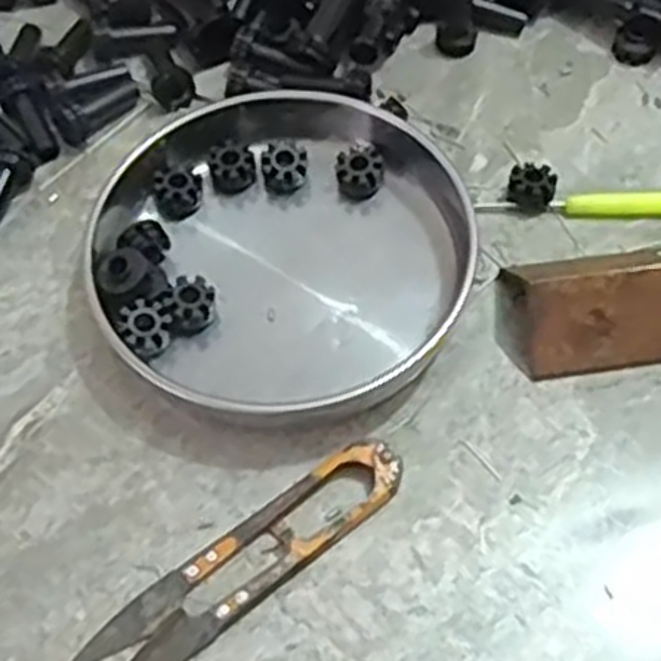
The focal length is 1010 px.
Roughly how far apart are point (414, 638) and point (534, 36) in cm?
28.4

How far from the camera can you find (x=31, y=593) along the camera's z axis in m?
0.330

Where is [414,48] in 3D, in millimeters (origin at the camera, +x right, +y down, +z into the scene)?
(39, -132, 463)

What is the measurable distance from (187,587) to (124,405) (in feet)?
0.239

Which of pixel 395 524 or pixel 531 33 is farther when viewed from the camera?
pixel 531 33

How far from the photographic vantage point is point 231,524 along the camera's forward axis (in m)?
0.339

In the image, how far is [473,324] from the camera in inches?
15.03

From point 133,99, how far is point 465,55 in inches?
5.96

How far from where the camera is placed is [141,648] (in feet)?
1.047

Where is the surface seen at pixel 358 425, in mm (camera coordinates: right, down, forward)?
(10, 33, 358)

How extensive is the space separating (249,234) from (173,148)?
5.8 centimetres

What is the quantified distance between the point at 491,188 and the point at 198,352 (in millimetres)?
137

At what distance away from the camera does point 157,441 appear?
35.8 centimetres

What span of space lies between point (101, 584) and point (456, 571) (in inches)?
4.51

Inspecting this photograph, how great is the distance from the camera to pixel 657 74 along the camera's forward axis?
0.450 metres

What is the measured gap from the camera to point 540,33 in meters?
0.466

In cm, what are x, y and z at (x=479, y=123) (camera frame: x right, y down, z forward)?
(6.5, -9.1, 43.5)

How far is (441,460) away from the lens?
0.351 meters

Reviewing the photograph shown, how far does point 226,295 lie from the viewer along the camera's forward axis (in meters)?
0.391
